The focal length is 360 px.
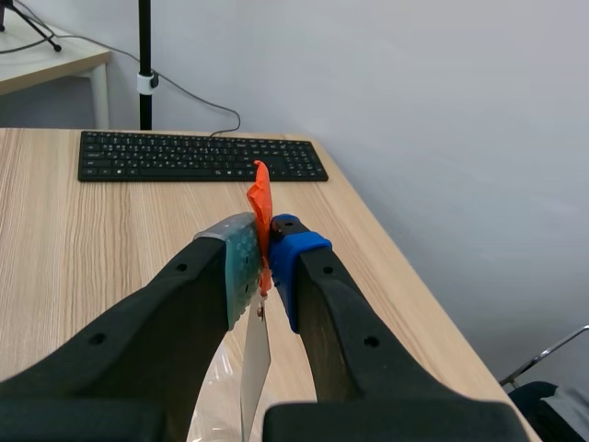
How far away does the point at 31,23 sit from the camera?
2.484ft

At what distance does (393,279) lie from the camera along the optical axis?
542mm

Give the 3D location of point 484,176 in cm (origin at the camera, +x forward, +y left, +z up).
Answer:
(70.6, -36.3, 8.4)

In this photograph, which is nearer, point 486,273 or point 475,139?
point 475,139

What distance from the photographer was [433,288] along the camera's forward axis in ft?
2.960

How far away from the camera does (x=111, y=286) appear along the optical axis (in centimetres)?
41.3

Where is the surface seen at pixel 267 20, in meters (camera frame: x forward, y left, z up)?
(0.688, 0.063, 0.381)

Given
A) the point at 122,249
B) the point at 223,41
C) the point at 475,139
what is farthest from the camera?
the point at 223,41

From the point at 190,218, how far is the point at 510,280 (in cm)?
71.4

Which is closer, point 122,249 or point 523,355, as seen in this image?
point 122,249

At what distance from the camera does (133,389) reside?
0.213 ft

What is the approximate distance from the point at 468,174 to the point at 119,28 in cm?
81.6

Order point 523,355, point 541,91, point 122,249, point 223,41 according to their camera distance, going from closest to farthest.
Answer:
point 122,249 → point 541,91 → point 223,41 → point 523,355

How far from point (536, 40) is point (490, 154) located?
19.8cm

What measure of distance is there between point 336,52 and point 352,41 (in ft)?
0.117

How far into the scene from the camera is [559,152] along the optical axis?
2.085 feet

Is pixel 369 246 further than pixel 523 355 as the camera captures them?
No

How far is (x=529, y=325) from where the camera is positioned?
0.860 meters

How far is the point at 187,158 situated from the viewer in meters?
0.600

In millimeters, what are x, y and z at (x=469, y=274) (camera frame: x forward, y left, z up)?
(843, -399, -132)

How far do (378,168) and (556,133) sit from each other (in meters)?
0.321

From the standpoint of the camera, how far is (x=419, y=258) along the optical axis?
86.7cm

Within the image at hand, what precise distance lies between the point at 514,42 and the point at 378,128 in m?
0.263
